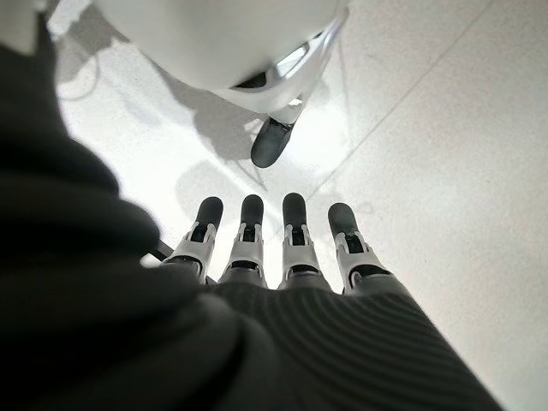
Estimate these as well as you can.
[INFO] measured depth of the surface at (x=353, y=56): 498 millimeters
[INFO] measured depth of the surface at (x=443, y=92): 498 millimeters
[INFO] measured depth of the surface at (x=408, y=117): 518 millimeters
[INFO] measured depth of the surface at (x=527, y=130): 497 millimeters
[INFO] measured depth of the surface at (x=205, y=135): 561 millimeters
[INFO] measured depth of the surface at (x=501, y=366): 656 millimeters
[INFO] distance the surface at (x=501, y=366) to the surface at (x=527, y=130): 610 millimeters
